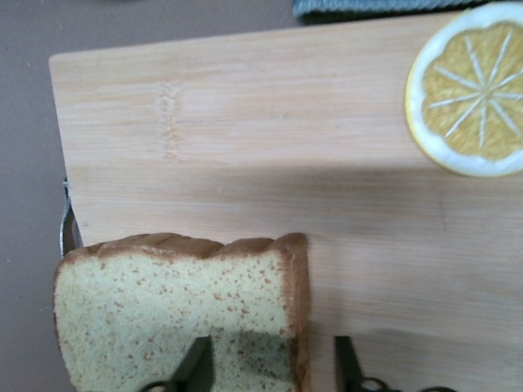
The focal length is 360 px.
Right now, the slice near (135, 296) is 73 millimetres from the gripper tips.
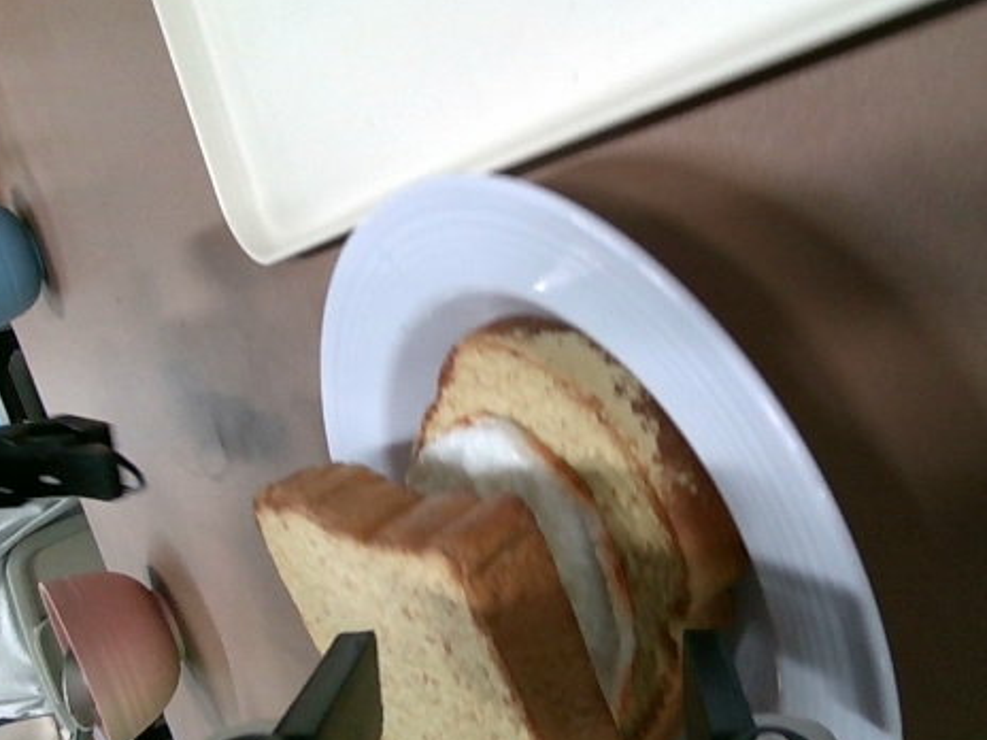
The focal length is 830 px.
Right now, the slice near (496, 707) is 20 millimetres from the gripper tips.
